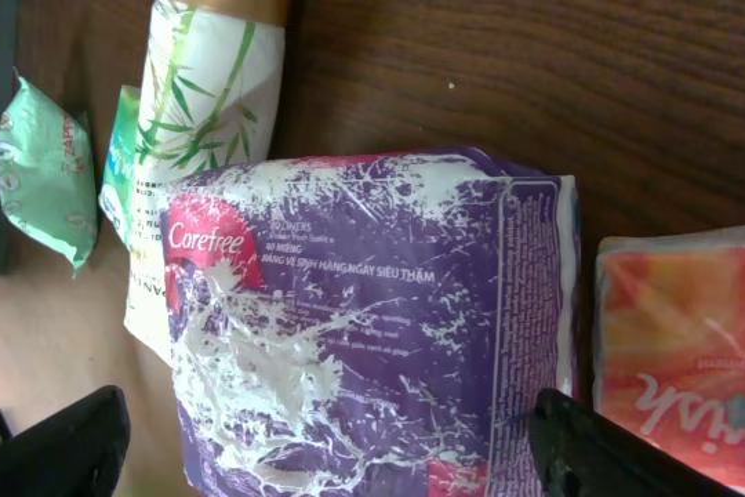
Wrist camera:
Q: Where does the orange pack sit laterally compared with the fingertips in millimeters? A rough figure will do. Format: JSON Use signs: + is left.
A: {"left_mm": -73}
Q: Robot, how far forward along the approach axis is the orange pack from your fingertips in millimeters? A rough figure will do. Format: JSON
A: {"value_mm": 7}
Q: Quick one: in the hand's frame, is the orange pack up or down from the tool line, and how far in millimeters? A rough figure will do. Format: JSON Use signs: + is up.
A: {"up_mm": 24}
